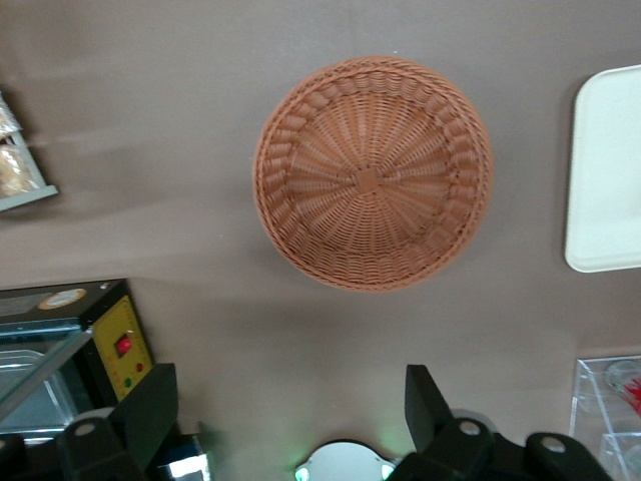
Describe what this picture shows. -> A robot's black gripper fingers reach in over a grey surface holding a round woven basket, a white tray, a black and yellow machine with a red switch, and some clear containers at the edges.
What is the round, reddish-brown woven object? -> It is a wicker basket.
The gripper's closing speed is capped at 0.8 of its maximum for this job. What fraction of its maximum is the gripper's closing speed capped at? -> The closing speed is capped at 0.8 of its maximum.
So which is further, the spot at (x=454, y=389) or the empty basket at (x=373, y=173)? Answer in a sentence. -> Checking the spot at (x=454, y=389) against the empty basket at (x=373, y=173), the farther from the camera turns out to be the spot at (x=454, y=389).
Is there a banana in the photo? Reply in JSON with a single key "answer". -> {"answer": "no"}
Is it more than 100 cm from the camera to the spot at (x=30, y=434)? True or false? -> False.
